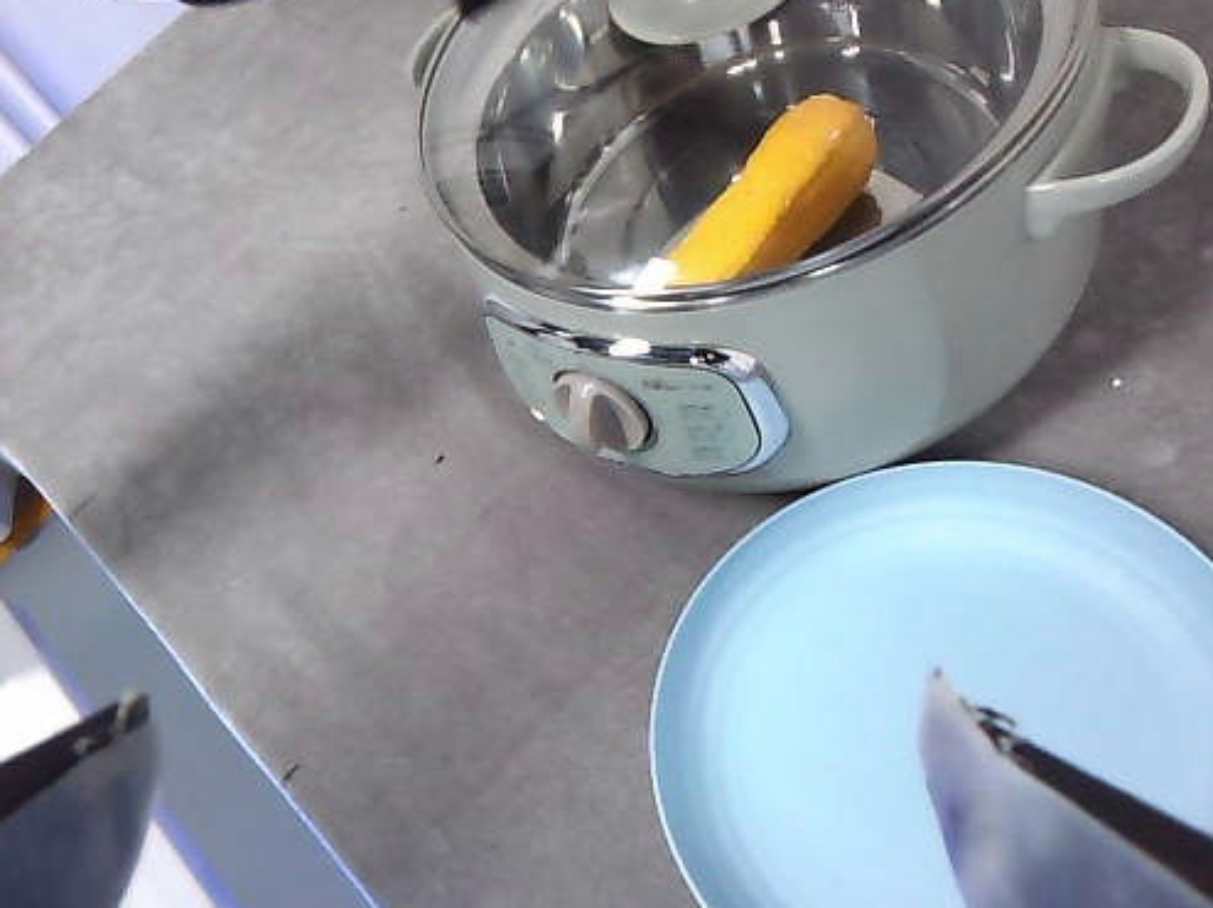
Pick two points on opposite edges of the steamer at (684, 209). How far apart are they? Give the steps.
Real size: about 22.4 cm
Edges: (435, 209), (1106, 209)
Size in the image = 1106 - 435 = 671 px
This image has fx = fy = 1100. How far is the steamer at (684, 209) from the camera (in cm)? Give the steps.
Depth = focal length * real size / size in the image = 1100 * 22.4 / 671 = 36.7 cm
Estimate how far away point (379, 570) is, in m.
0.507
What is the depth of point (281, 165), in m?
0.692
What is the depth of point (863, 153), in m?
0.428
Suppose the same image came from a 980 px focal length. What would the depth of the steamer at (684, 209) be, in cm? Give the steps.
Depth = focal length * real size / size in the image = 980 * 22.4 / 671 = 32.7 cm
